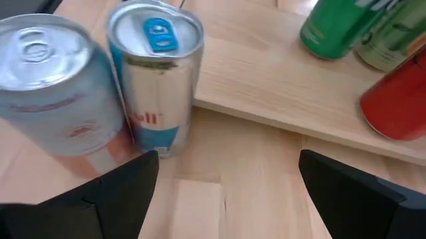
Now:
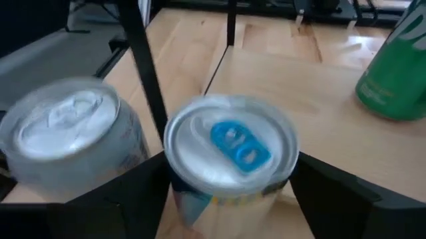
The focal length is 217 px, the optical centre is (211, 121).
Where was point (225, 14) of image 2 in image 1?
out of view
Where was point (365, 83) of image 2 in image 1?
[306, 26]
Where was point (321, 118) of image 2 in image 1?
[270, 54]
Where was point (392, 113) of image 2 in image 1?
[323, 52]
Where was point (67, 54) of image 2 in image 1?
out of view
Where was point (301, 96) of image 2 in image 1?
[255, 35]
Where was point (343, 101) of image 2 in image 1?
[289, 41]
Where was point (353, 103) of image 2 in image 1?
[298, 45]
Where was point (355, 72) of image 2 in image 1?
[302, 18]
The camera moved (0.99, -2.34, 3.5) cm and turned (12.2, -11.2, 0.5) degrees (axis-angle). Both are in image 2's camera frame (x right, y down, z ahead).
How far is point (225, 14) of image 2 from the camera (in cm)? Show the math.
Match in image 1: out of view, so can't triangulate
Estimated depth ≈ 47.5 cm
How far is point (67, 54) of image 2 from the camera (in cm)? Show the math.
Match in image 1: out of view, so can't triangulate
Estimated depth ≈ 175.9 cm
